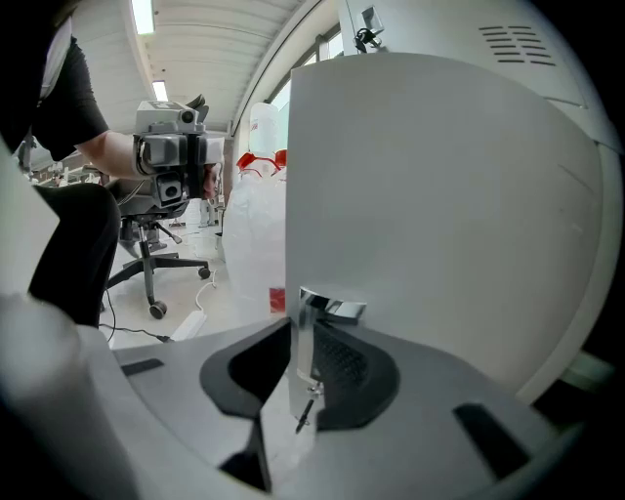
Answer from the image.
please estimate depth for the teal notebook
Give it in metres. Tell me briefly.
I don't see the teal notebook anywhere in the frame.
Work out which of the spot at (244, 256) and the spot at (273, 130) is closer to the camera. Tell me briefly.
The nearer one is the spot at (244, 256).
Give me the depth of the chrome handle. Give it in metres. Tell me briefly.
It's 0.096 meters away.
